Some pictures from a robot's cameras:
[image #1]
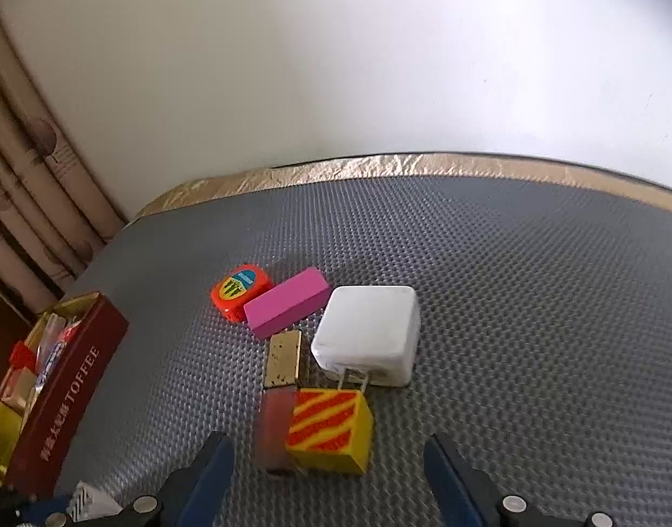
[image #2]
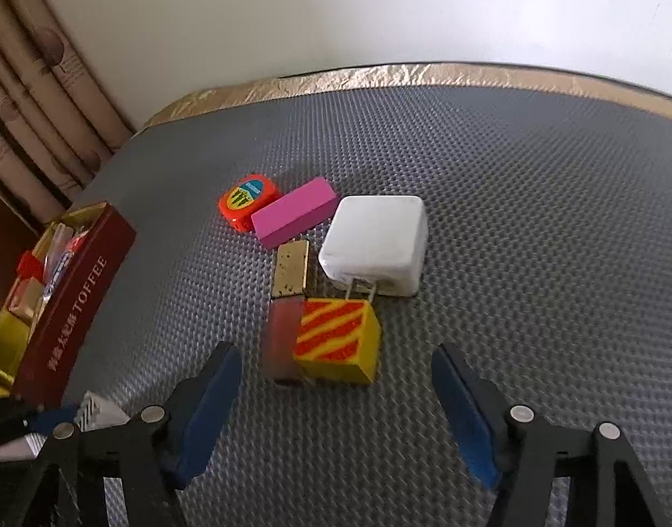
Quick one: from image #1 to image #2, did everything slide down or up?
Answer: up
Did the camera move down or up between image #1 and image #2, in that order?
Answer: down
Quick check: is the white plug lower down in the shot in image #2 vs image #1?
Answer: no
